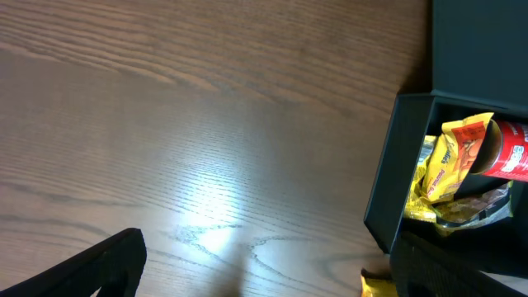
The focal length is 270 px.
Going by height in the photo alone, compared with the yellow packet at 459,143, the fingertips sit lower.
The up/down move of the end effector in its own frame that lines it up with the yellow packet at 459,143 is 52 millimetres down.
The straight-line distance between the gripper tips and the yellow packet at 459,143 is 298 millimetres.
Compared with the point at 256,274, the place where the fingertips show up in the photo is higher.
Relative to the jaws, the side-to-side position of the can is 253 millimetres to the right.
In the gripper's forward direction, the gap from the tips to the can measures 179 millimetres.
